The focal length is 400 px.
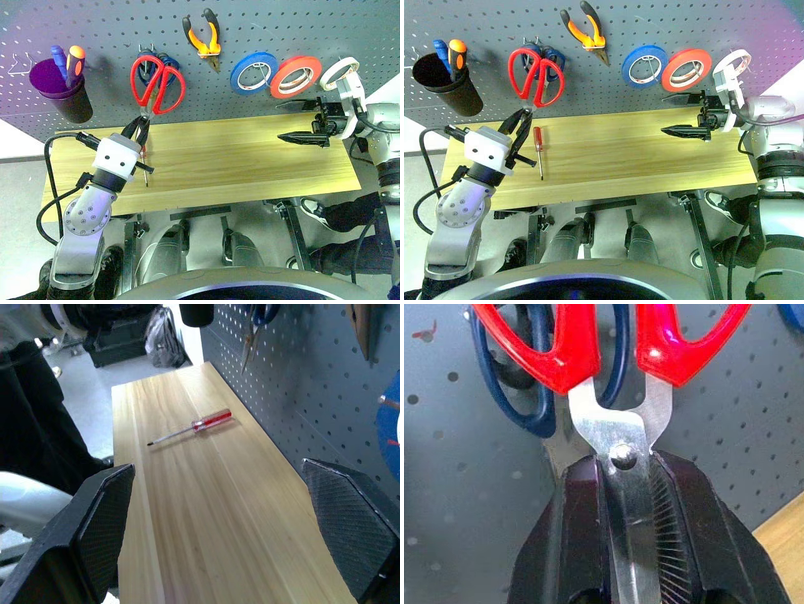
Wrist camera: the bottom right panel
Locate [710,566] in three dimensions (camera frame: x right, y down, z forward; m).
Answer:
(0.017, 0.018, 0.066)

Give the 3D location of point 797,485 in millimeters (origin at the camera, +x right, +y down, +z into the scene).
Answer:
(189, 32, 401)

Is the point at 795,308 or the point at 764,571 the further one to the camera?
the point at 795,308

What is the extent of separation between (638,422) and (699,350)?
26mm

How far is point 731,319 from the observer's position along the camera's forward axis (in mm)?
109

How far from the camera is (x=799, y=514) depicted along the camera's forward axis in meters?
0.37

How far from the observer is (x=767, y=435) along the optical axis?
14.01 inches

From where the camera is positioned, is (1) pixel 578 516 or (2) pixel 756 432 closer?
(1) pixel 578 516

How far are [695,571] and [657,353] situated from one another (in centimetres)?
5.7

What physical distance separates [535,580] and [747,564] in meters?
0.04

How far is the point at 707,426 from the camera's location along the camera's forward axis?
320mm

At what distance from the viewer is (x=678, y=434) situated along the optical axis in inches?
12.16

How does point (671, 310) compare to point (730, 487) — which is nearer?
point (671, 310)

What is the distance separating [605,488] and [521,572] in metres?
0.04

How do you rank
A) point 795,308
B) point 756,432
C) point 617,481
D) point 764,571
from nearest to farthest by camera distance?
point 764,571, point 617,481, point 795,308, point 756,432

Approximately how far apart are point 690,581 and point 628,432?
0.139 feet

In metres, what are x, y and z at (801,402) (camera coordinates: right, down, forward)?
(0.175, -0.046, 0.359)

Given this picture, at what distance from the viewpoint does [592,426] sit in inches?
3.84

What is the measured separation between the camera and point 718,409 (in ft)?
1.04

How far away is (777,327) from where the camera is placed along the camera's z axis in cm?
31.1

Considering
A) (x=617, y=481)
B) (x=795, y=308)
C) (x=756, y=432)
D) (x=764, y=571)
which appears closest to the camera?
(x=764, y=571)

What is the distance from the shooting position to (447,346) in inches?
8.21

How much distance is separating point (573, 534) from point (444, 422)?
17.9cm
